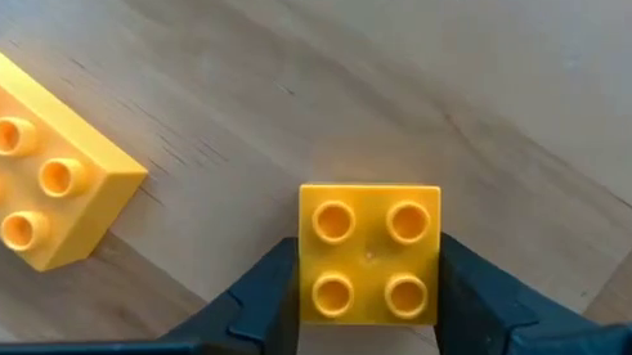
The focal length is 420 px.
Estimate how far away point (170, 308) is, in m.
0.117
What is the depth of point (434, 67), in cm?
10.8
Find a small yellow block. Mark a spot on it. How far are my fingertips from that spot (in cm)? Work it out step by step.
Where the fingertips would meet: at (361, 254), depth ≈ 10.9 cm
Small yellow block: at (368, 224), depth ≈ 9.2 cm
Forward = object depth - fingertip depth = 9.2 - 10.9 = -1.7 cm
Right of the fingertips ≈ 0.0 cm
Down from the fingertips ≈ -0.9 cm
Distance = sqrt(forward^2 + right^2 + down^2) = sqrt((-1.7)^2 + 0.0^2 + (-0.9)^2) = 1.9 cm
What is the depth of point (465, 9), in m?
0.107
